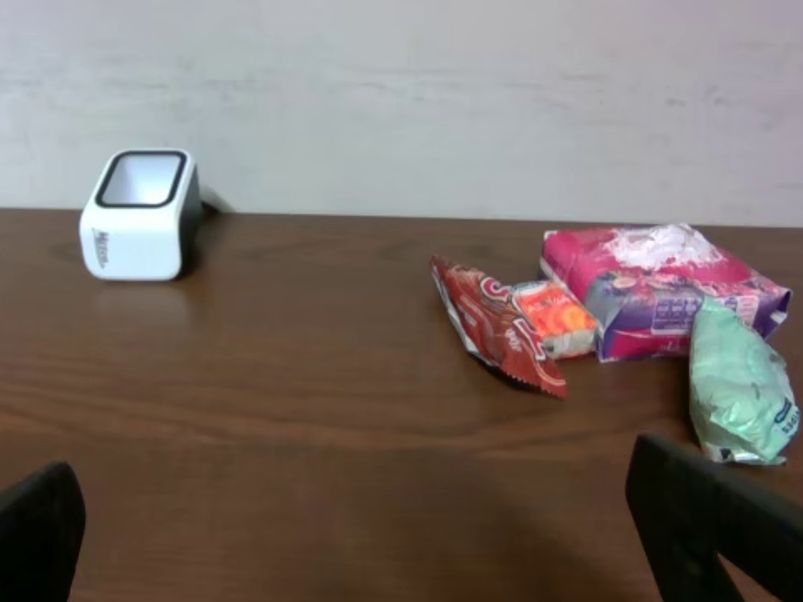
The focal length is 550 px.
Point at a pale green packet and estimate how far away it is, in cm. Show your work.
Location: (740, 383)
Opposite edges: (690, 380), (788, 380)
Size in pixels = 788 − 690 = 98 px
True size ≈ 5.3 cm
Distance = focal length × true size ÷ size in pixels = 550 × 5.3 ÷ 98 = 29.7 cm
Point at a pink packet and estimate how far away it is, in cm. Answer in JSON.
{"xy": [658, 288], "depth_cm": 37.0}
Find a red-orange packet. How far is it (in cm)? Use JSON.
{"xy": [511, 321], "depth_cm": 36.6}
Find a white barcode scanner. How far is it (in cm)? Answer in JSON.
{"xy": [143, 213], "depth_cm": 45.7}
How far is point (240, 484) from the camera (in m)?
0.30
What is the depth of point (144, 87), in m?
0.55
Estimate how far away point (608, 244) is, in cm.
42.3
